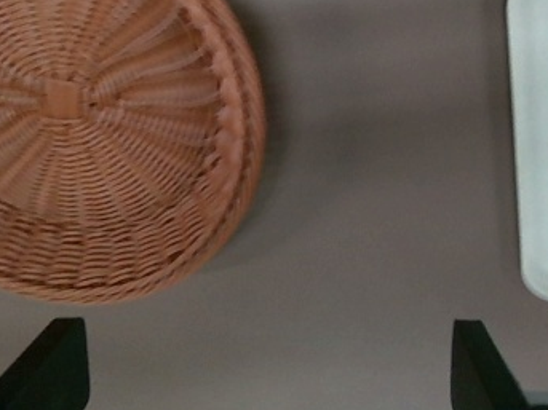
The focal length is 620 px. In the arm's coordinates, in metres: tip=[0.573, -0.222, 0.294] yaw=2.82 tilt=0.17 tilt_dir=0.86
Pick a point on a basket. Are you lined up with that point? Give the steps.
Basket: pixel (45, 93)
Spot straight below the gripper: (326, 73)
Error right in the image ≈ -0.201 m
Error up in the image ≈ -0.011 m
Image right, in the arm's axes = (cos(yaw), sin(yaw)) = (cos(2.82), sin(2.82)) = (-0.949, 0.316)
Image up, in the arm's axes = (-sin(yaw), cos(yaw)) = (-0.316, -0.949)
Move = error right × image right + error up × image up = -0.201 × (-0.949, 0.316) + (-0.011) × (-0.316, -0.949) = (0.194, -0.053) m
Target = tip + move = (0.573, -0.222) + (0.194, -0.053) = (0.767, -0.275) m
Distance to move = √(0.194² + (-0.053)²) = 0.201 m
Lined up (within 0.02 m)? 0.201 ≥ 0.02, so no
